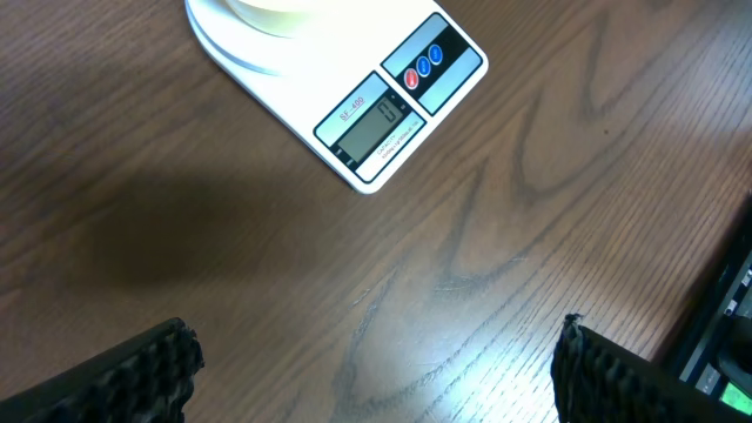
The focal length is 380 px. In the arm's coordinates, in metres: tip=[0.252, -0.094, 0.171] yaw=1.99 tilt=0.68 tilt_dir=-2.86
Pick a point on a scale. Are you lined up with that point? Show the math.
Scale: at (366, 106)
Going straight down, the gripper lands at: (348, 313)
Offset right in the picture: about 0.008 m
Offset up in the picture: about 0.146 m
Picture right, in the arm's axes = (cos(yaw), sin(yaw)) = (cos(1.99), sin(1.99)) = (-0.407, 0.913)
Picture up, in the arm's axes = (-sin(yaw), cos(yaw)) = (-0.913, -0.407)
Move = offset right * picture right + offset up * picture up = 0.008 * (-0.407, 0.913) + 0.146 * (-0.913, -0.407) = (-0.137, -0.052) m
Goal = tip + move = (0.252, -0.094) + (-0.137, -0.052) = (0.115, -0.146) m
Distance to move = sqrt((-0.137)^2 + (-0.052)^2) = 0.147 m
Lined up (within 0.02 m)? 0.147 >= 0.02, so no
